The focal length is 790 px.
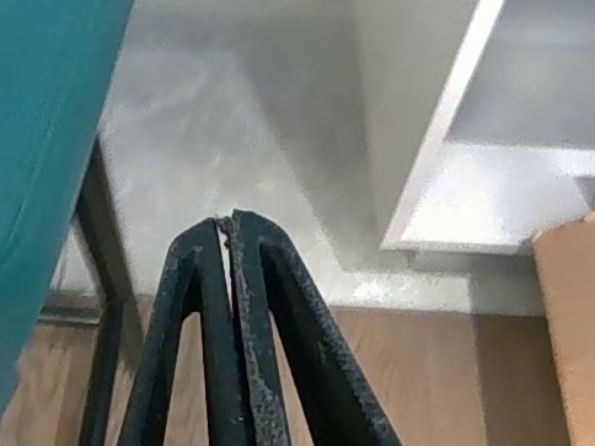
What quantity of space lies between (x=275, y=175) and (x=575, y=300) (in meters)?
0.41

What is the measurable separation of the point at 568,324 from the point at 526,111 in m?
0.35

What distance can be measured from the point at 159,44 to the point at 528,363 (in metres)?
0.68

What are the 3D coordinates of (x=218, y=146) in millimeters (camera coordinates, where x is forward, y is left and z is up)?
(1075, 110, 102)

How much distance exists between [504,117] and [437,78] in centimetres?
30.4

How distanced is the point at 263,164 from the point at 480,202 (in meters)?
0.28

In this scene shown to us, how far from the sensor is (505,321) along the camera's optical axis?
971mm

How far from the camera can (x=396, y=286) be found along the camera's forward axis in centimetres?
97.9

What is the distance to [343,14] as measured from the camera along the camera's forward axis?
128.3 centimetres

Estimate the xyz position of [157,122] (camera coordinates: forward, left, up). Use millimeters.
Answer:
(1089, 195, 139)

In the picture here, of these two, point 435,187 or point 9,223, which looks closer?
point 9,223

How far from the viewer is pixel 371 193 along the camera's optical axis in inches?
41.83

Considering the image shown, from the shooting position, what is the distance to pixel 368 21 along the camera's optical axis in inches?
44.59

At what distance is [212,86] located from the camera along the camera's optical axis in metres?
1.14

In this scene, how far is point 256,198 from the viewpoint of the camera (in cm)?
102.9

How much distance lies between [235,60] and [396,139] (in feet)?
1.27

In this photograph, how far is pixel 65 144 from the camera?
269 mm

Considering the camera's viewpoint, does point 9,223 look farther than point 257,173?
No

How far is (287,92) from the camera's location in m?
1.16

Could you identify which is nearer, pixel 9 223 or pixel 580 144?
pixel 9 223

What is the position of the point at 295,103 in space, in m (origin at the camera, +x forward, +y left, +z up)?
(1.148, 0.007, 0.167)
